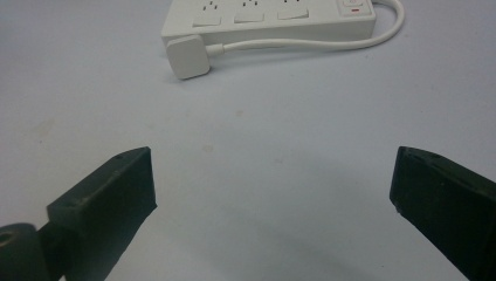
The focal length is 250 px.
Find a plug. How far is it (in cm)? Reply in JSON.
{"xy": [188, 56], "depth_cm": 23.7}
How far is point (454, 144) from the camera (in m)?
0.181
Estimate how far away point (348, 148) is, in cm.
19.0
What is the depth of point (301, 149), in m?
0.194
